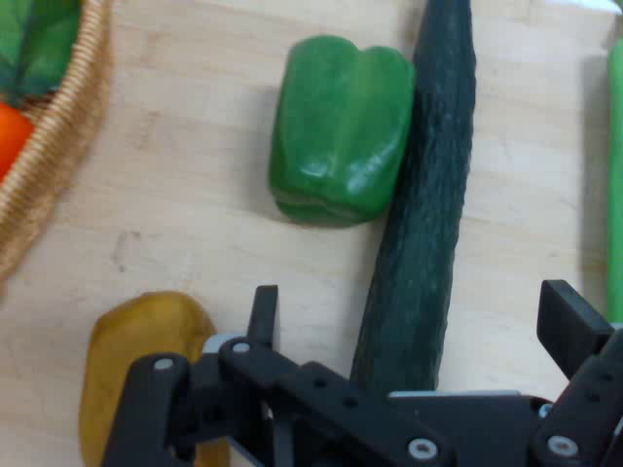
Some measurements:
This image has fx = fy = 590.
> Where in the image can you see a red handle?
There isn't a red handle in this view.
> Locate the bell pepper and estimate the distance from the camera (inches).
x=336, y=127, 10.0 inches
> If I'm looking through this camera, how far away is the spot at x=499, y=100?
Somewhere near 12.6 inches.
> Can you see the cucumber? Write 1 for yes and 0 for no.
1
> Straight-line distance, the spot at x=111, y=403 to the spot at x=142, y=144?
They're about 5.4 inches apart.
